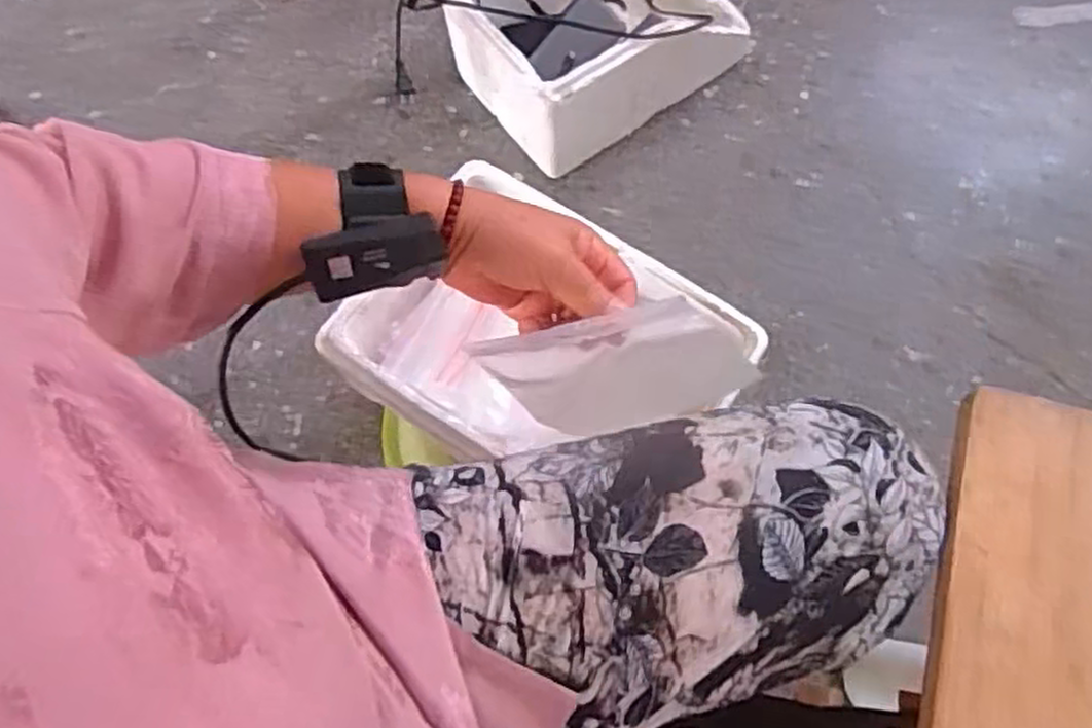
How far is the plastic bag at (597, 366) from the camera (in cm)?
51.2
